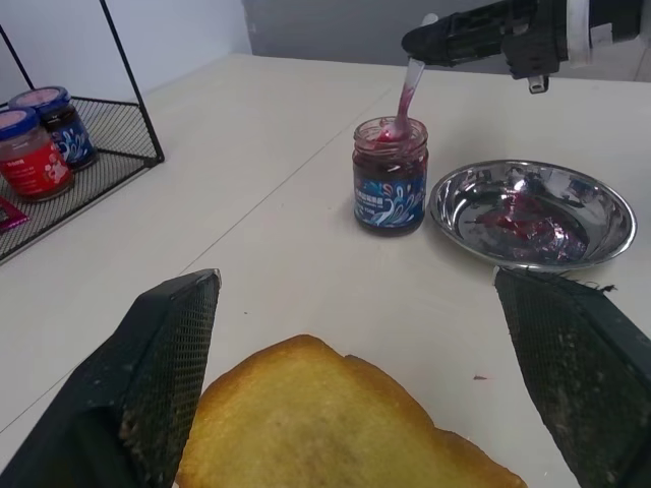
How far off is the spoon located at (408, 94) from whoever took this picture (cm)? 28.6cm
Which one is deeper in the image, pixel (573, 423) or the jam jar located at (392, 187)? The jam jar located at (392, 187)
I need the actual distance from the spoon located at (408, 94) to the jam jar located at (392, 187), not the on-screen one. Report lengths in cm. 6.8cm
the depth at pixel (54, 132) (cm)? 43.7cm
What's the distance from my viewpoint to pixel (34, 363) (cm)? 26.1cm
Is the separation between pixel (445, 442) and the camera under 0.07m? No
